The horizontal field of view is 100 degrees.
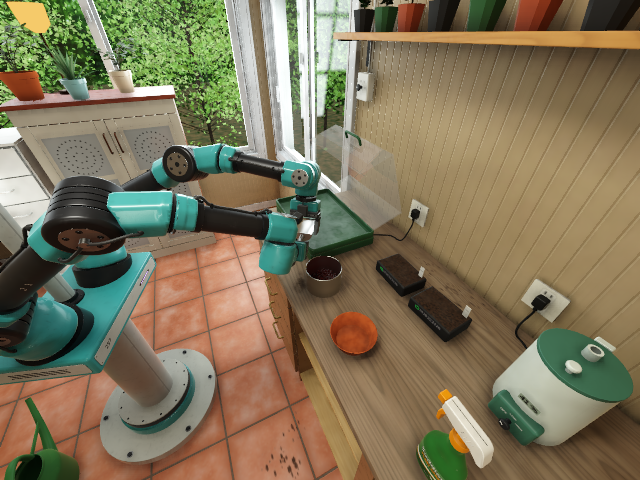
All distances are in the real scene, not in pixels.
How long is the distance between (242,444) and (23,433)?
108.3 cm

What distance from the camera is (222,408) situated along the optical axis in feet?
4.571

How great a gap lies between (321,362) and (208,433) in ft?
3.359

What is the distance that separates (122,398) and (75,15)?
16232 mm

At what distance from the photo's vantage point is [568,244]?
627 millimetres

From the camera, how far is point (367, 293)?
0.891 meters

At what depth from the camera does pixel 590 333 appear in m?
0.634

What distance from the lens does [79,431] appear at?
131.3 centimetres

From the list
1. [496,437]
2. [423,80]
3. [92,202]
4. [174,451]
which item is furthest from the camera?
[174,451]

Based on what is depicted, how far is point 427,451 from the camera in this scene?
492 mm

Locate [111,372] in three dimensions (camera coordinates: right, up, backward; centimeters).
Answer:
(-83.0, -52.8, -106.2)

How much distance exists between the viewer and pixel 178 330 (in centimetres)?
175.8

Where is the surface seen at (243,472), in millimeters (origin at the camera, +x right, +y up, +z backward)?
(-341, -1037, -1189)

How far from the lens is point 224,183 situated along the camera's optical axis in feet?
8.597

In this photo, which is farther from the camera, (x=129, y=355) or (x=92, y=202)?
(x=129, y=355)

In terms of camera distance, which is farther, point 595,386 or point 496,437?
point 496,437

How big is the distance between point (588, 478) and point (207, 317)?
185.2 centimetres

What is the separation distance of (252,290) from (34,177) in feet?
4.980

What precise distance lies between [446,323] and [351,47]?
1.143 m

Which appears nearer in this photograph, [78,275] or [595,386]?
[595,386]

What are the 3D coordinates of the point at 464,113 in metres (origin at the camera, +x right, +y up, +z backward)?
(0.419, 0.367, -0.774)

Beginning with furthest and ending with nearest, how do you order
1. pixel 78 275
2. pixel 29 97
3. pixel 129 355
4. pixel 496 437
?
pixel 29 97
pixel 129 355
pixel 78 275
pixel 496 437

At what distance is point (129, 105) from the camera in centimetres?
165.7
